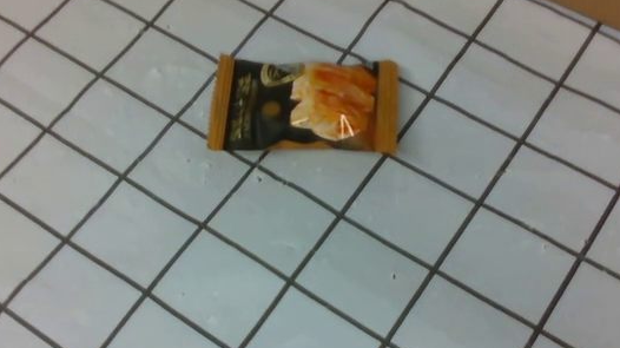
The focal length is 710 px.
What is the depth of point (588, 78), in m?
0.345
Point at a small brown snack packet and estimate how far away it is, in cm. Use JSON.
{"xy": [304, 104], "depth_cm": 32.2}
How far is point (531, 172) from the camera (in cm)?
32.5
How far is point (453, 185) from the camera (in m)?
0.324
